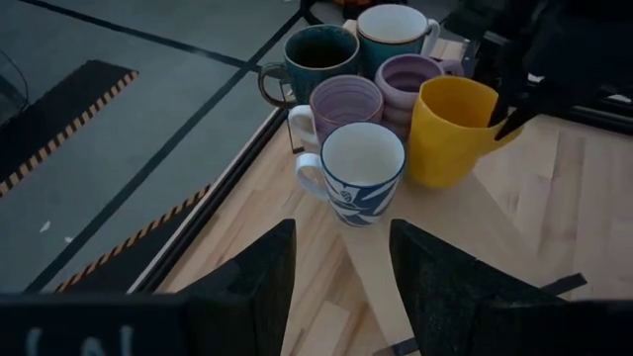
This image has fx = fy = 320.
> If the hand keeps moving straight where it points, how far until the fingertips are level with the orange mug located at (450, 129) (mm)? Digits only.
201
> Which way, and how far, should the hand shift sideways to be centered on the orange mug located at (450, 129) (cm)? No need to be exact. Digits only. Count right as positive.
11
